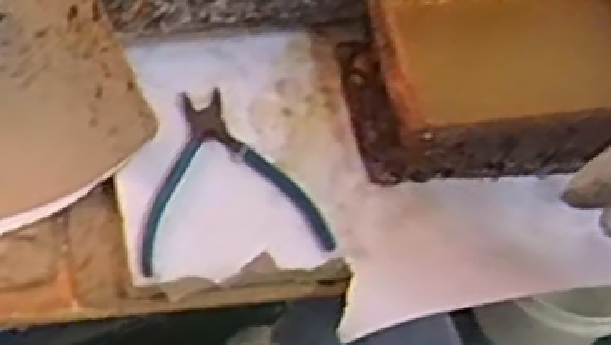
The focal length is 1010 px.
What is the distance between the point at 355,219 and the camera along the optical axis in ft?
2.30

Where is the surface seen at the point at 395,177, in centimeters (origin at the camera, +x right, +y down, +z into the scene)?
(6.2, 0.4, 71.7)

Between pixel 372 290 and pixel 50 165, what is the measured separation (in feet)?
0.81

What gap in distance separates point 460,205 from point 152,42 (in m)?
0.25

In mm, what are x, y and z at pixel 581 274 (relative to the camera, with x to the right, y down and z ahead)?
(178, 66, 671)

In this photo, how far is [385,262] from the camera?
2.239 ft

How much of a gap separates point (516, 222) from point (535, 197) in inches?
1.04

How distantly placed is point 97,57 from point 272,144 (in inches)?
5.56

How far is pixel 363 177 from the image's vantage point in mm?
715

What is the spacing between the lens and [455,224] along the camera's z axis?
2.321ft

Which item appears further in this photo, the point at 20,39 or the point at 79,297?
the point at 20,39

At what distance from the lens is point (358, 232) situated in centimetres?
69.4

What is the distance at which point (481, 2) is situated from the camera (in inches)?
29.07

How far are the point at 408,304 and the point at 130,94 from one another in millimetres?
237

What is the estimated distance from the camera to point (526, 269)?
675mm

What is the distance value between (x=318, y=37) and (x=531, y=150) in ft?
0.59

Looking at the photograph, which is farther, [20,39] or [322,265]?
[20,39]

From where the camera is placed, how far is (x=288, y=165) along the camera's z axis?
0.71m

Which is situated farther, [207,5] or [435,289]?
[207,5]

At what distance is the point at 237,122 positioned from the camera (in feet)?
2.36

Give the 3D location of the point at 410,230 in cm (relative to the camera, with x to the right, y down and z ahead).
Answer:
(7.1, 4.0, 70.1)
